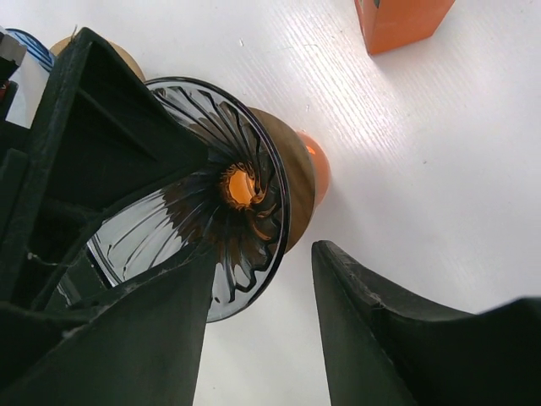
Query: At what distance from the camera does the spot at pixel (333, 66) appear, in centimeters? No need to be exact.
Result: About 31 centimeters.
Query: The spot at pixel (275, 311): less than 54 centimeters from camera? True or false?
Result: True.
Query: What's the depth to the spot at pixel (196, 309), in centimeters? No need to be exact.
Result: About 11 centimeters.
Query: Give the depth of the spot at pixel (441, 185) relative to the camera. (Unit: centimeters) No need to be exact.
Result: About 30 centimeters.
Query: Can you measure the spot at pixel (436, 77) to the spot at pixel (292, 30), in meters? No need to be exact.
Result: About 0.14 meters.
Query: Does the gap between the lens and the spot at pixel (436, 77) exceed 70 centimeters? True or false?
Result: False.
